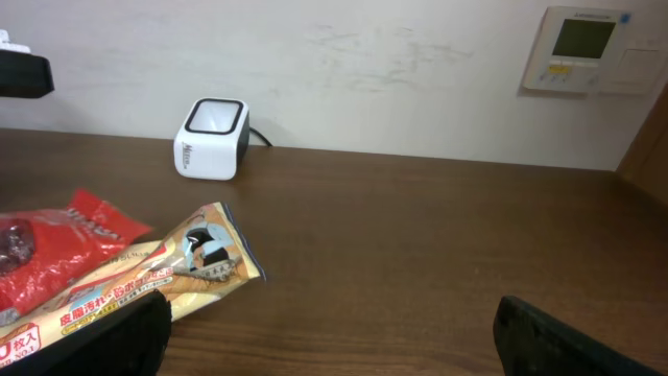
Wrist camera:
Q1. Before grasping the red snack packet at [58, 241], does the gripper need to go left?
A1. Yes

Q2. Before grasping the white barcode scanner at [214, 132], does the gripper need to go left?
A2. Yes

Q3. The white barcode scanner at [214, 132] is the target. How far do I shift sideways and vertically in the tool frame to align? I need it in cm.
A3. It's 17.2 centimetres to the left and 6.0 centimetres down.

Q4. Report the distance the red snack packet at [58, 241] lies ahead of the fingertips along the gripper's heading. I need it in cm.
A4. 16.3 centimetres along the approach axis.

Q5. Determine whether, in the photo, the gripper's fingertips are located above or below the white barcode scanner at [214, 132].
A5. In the photo, the gripper's fingertips are below the white barcode scanner at [214, 132].

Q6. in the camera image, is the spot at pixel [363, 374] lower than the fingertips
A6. Yes.

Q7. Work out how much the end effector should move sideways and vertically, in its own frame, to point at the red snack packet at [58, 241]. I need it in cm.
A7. The sideways and vertical offset from the gripper's axis to the red snack packet at [58, 241] is 22.9 centimetres to the left and 8.7 centimetres down.

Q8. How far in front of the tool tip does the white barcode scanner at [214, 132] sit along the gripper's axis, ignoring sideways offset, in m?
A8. Still 0.406 metres.

